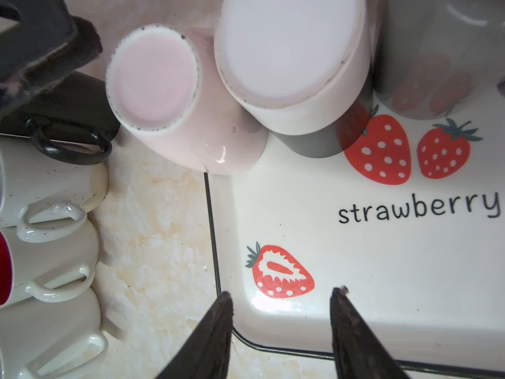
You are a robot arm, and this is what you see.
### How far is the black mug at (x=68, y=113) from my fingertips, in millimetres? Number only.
284

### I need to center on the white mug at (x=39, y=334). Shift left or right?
left

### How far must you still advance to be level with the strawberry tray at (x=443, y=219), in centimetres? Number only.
6.4

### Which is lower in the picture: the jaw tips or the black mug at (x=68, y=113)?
the jaw tips

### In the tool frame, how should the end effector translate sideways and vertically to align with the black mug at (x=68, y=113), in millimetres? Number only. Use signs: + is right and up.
(-222, 45)

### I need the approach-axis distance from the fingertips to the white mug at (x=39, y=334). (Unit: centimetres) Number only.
7.8

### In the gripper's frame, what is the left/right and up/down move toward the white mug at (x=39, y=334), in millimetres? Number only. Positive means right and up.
(-263, -161)

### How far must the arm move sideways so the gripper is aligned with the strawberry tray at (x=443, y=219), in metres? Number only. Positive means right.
0.122

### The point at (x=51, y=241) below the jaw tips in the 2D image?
no

